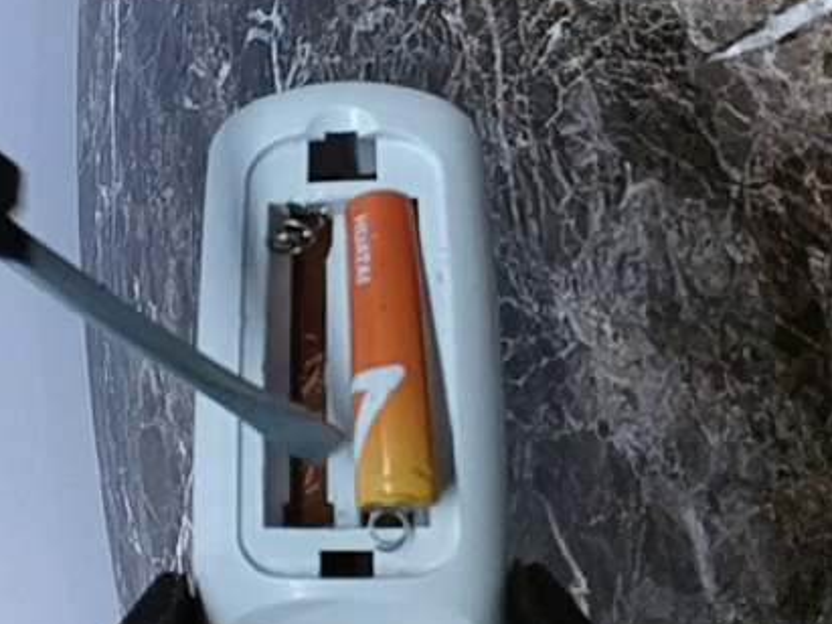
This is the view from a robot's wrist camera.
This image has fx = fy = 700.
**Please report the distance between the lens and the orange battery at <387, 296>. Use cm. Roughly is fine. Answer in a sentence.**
The depth is 9 centimeters.

